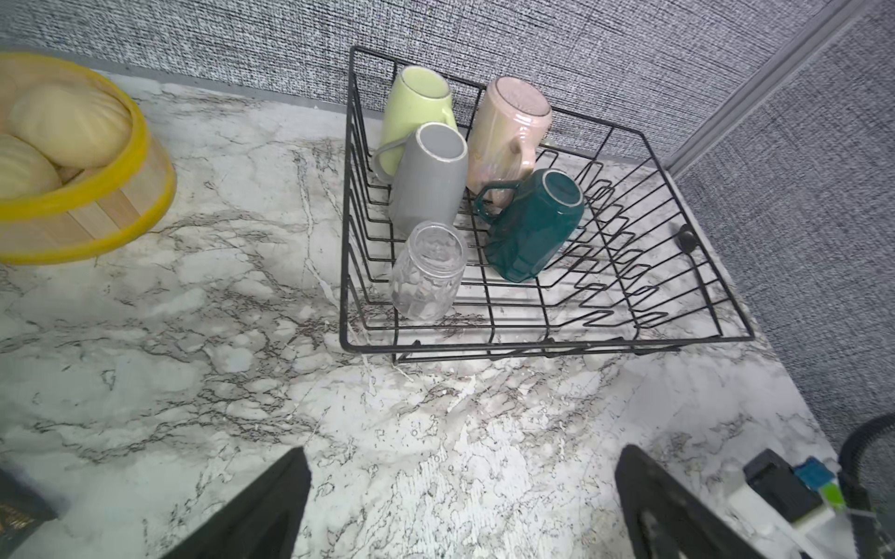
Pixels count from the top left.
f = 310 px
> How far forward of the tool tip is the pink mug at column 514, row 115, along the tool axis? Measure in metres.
around 0.32m
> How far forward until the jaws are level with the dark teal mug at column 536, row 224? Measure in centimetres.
around 25cm
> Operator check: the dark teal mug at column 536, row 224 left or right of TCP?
right
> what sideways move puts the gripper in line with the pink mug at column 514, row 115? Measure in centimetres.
right 6cm
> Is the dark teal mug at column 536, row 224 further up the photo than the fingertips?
yes
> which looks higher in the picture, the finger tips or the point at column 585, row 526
the finger tips
